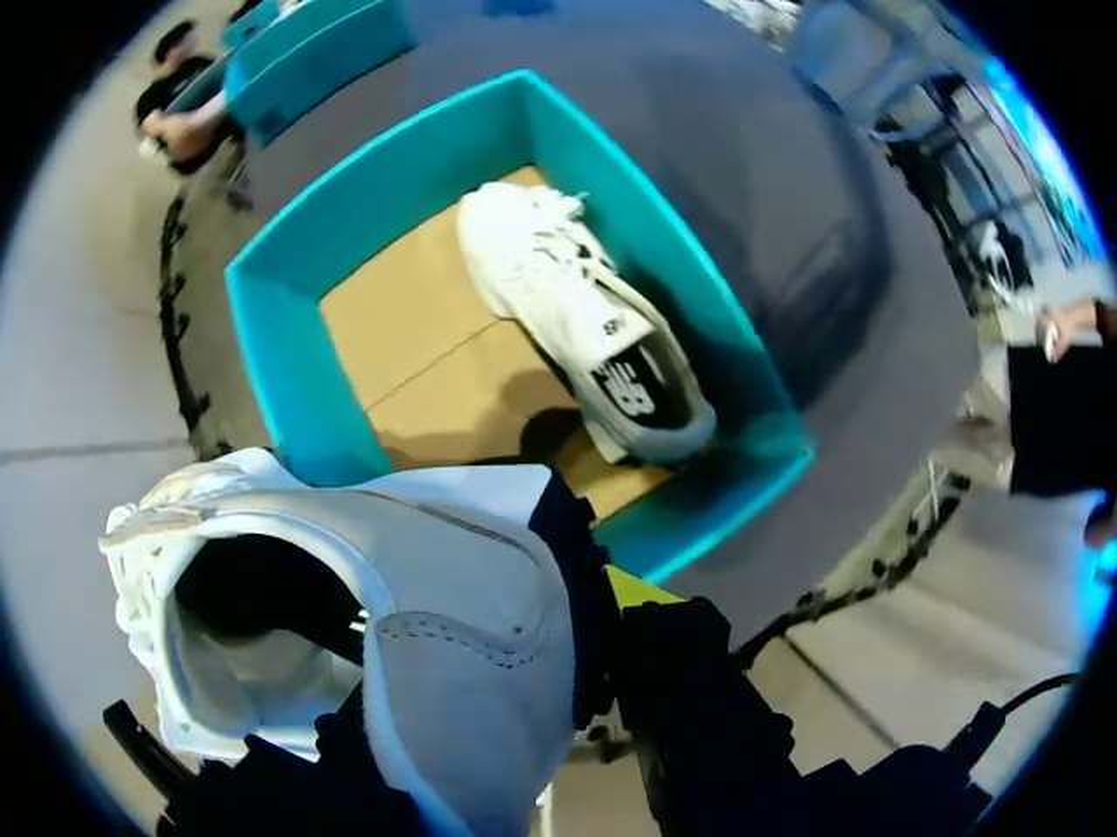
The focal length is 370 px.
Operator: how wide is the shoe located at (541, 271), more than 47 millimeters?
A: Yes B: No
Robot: A
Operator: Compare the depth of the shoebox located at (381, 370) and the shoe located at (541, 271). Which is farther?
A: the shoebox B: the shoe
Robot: A
